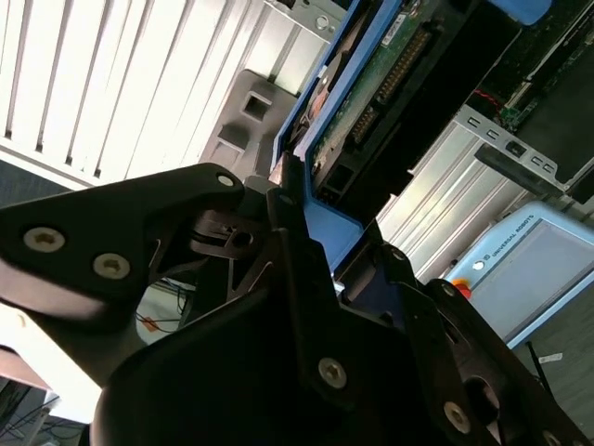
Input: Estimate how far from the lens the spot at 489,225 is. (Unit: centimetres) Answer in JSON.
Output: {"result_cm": 56}
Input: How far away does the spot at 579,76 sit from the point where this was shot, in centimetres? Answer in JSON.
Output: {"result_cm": 41}
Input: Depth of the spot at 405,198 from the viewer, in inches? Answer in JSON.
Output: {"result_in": 21}
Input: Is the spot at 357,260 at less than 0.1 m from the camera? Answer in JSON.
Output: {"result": false}
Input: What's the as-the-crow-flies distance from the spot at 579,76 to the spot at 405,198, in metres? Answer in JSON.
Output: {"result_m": 0.24}
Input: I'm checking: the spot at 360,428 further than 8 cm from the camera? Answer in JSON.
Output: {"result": false}
